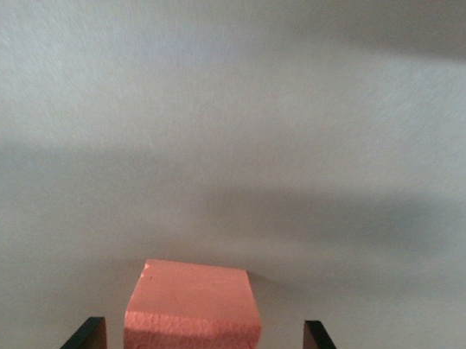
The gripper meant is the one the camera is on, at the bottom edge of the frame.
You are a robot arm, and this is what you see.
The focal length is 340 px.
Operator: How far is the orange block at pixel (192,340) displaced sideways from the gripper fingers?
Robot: left: 0.4cm
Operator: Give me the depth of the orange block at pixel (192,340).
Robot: 14.3cm
